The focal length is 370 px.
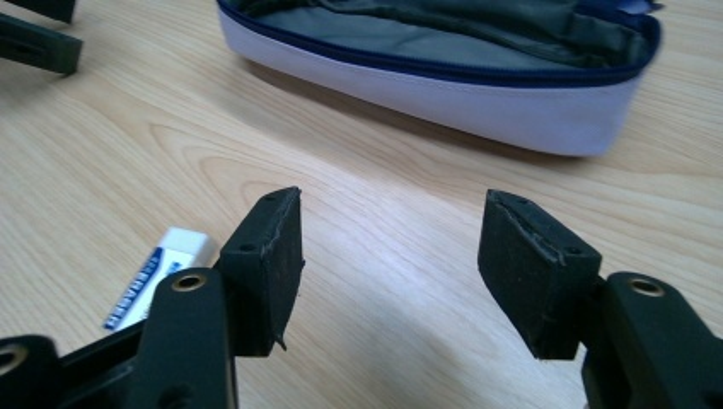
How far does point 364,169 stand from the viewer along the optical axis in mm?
176

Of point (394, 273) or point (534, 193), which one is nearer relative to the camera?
point (394, 273)

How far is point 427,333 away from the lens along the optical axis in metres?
0.128

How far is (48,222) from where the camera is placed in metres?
0.165

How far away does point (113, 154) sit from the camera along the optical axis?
19.0 centimetres

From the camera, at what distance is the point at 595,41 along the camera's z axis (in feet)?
0.645

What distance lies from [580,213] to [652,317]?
109mm

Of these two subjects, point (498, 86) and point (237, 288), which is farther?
point (498, 86)

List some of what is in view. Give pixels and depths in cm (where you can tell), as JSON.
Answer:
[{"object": "eraser", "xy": [159, 275]}, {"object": "case", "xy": [444, 87], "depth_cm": 15.0}]

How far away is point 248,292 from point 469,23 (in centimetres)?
22.2

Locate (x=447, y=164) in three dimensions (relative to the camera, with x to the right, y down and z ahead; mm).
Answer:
(41, -19, 176)

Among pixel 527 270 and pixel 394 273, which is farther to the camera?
pixel 394 273

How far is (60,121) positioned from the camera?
20.9 cm

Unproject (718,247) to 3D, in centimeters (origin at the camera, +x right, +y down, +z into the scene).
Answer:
(14.0, 1.7, 14.4)

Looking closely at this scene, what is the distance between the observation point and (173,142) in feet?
0.636

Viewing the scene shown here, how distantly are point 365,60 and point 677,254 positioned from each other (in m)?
0.146

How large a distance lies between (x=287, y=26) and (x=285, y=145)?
0.100 metres

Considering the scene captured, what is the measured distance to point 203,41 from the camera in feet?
0.844
